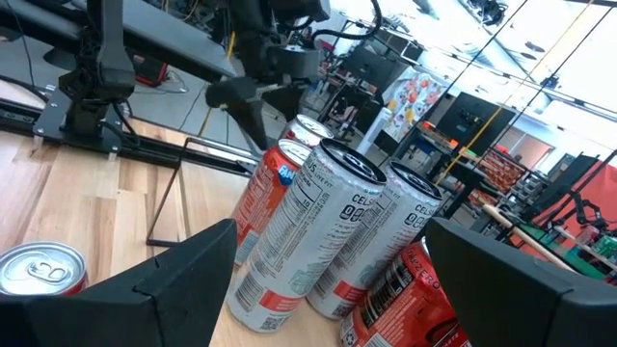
Query: Compute the displacement from the fingertips to the Coke can at (x=41, y=265) in the end-effector frame. (in millimeters)
Result: left: 210 / down: 91 / forward: 99
Query: At what distance from the camera does the red can at (x=283, y=158) appear? (in millimeters)
Result: 259
Query: How far left or right should I steer the arm to line up with the red can at (x=283, y=158)? (in millimeters)
Result: left: 29
